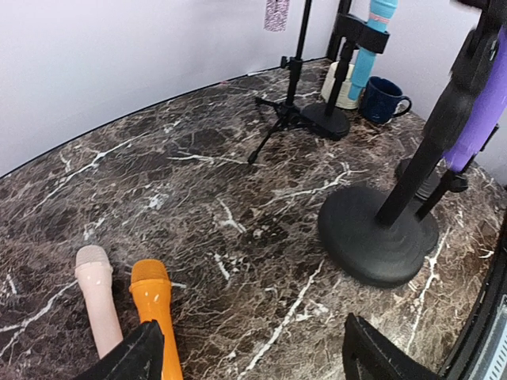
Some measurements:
- If something moved straight from the lens to each object at the same pace, which trip, to the orange microphone at (150, 284) or the purple microphone at (460, 154), would be slower?
- the orange microphone
- Which half of the photo would you search to find the purple microphone at (460, 154), left or right?
- right
- If the purple microphone at (460, 154) were picked up and set down right beside the orange microphone at (150, 284), would it have moved mostly away from the camera or toward the camera?
- away from the camera
- Which side of the purple microphone at (460, 154), left or right in the camera view, faces away from the orange microphone at (150, 284)?
- right
- In a Cartesian frame with y pointing up over the image, would subtracting the y of the purple microphone at (460, 154) from the y of the orange microphone at (150, 284) give a positive or negative number?
- negative
